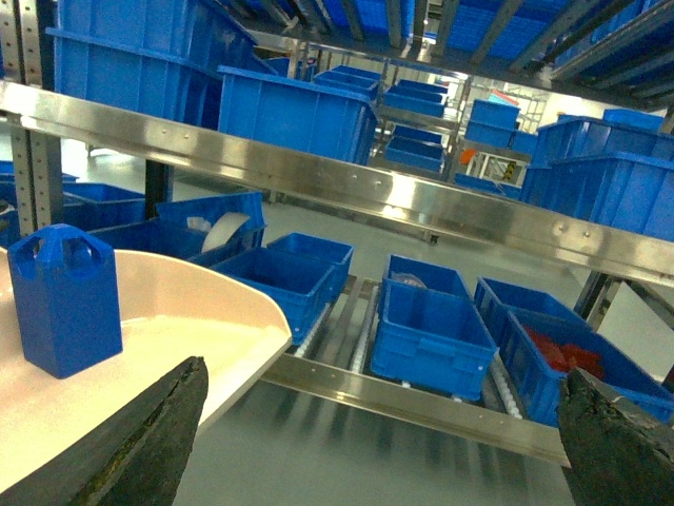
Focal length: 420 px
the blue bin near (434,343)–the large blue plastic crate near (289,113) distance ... 70 cm
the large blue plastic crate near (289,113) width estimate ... 15 cm
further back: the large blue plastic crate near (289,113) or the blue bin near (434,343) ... the blue bin
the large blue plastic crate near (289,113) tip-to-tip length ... 38 cm
